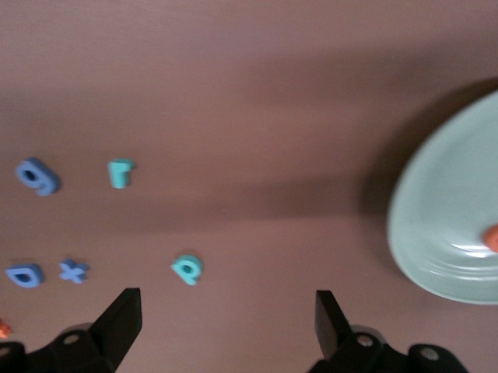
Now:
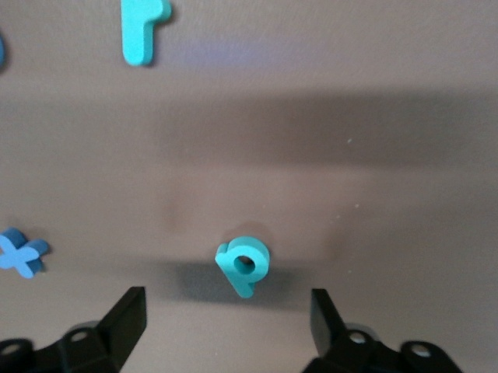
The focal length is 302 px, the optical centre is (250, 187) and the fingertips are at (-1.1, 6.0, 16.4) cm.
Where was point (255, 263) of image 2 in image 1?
[193, 269]
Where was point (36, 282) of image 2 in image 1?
[83, 285]
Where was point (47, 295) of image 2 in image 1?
[90, 291]
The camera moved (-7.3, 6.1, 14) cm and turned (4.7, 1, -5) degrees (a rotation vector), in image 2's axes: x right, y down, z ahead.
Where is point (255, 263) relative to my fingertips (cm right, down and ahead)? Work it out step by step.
Match in image 1: (193, 269)
Lens distortion: small
With the camera's turn undone = (193, 269) rotated by (-4.7, -1, 5) degrees = (178, 291)
Parallax in x = 178 - 255 = -77 px
Pixels from centre = 178 - 250 = -72 px
Depth = (focal length * move right - pixels from centre * move ahead) / parallax = (302 * (-7.3) - (-72) * 14) / (-77) = (-2204.6 - (-1008)) / (-77) = -1196.6 / (-77) = 15.5 cm
Right of the camera = (x - centre x) * depth / focal length = (255 - 250) * 15.5 / 302 = 0.3 cm
Down from the camera = (y - centre y) * depth / focal length = (263 - 187) * 15.5 / 302 = 3.9 cm
From the fingertips = (right, down, depth) - fingertips = (0.3, 3.9, 15.5) - (-1.1, 6.0, 16.4) = (1.4, -2.1, -0.9) cm
Between the fingers? no
